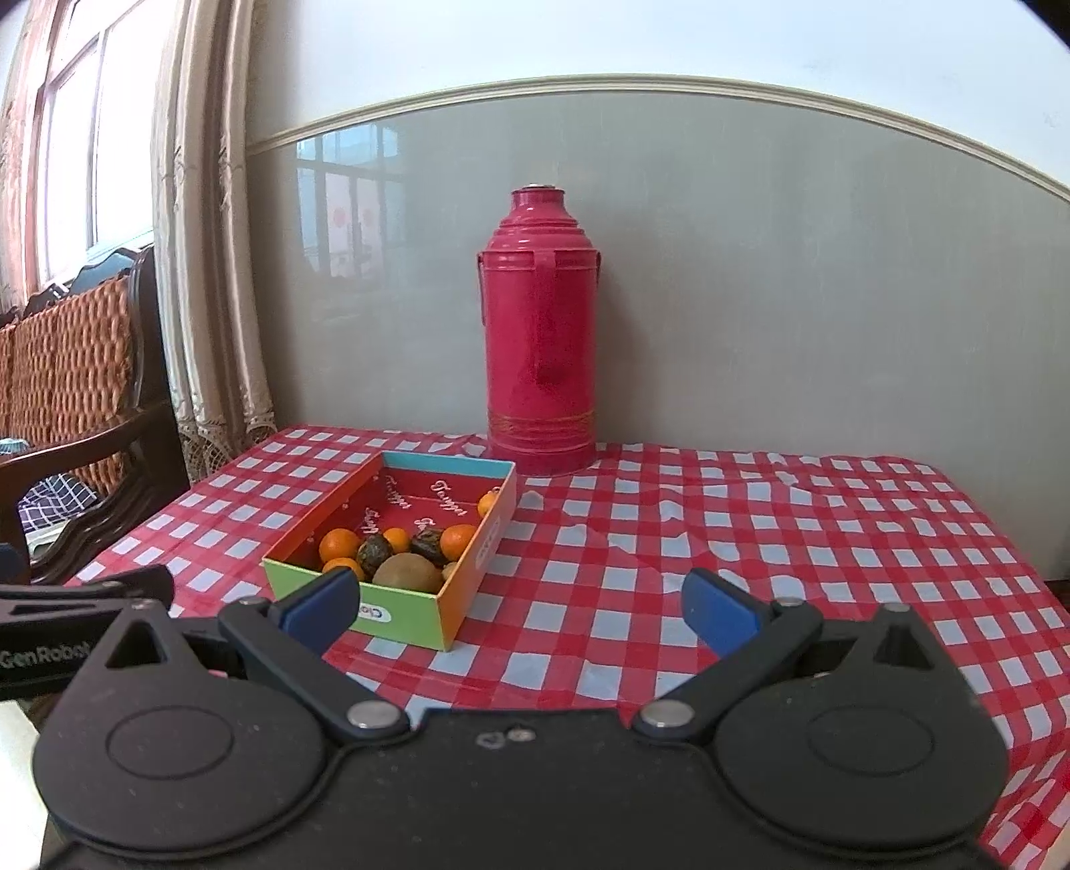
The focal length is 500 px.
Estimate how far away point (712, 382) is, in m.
0.691
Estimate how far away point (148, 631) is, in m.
0.068
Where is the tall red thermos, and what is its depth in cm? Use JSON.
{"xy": [542, 334], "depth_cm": 55.6}
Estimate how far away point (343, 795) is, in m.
0.041
